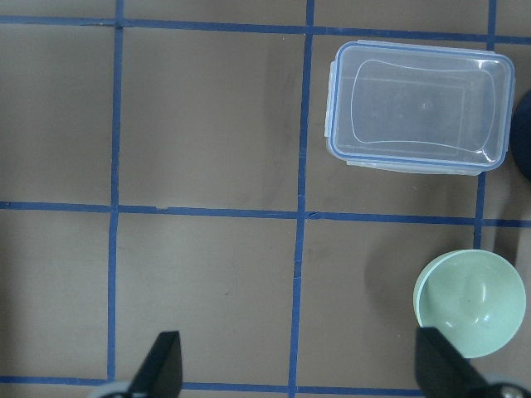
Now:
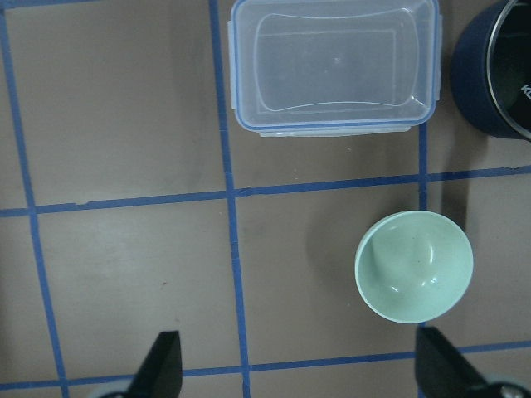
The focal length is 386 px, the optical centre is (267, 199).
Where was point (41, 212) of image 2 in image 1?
[123, 211]
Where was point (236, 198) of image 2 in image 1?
[306, 220]
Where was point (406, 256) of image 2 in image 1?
[457, 294]
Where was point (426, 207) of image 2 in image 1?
[481, 249]
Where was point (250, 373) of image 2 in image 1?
[296, 394]
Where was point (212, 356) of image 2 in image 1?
[261, 373]
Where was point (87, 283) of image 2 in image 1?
[153, 285]
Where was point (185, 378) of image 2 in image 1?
[230, 392]
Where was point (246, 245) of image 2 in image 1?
[309, 265]
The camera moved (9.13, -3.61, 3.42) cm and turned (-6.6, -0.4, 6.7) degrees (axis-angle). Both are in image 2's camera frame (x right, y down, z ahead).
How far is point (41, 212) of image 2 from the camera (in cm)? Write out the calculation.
Same point in image 1: (123, 211)
Lens distortion: small
Without the rotation = (123, 211) rotated by (6.6, 0.4, -6.7) degrees = (126, 183)
Disparity in x = 126 - 41 = 85 px
Pixels from centre = 126 - 267 = -141 px
Depth = (focal length · move right - pixels from centre · move ahead) / disparity = (386 · 9.13 - (-141) · 3.42) / 85 = (3524.18 - (-482.22)) / 85 = 4006.4 / 85 = 47.1 cm
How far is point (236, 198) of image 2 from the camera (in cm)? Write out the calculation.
Same point in image 1: (306, 220)
Lens distortion: small
Without the rotation = (306, 220) rotated by (6.6, 0.4, -6.7) degrees = (308, 171)
Disparity in x = 308 - 236 = 72 px
Pixels from centre = 308 - 267 = 41 px
Depth = (focal length · move right - pixels from centre · move ahead) / disparity = (386 · 9.13 - 41 · 3.42) / 72 = (3524.18 - 140.22) / 72 = 3383.96 / 72 = 47.0 cm
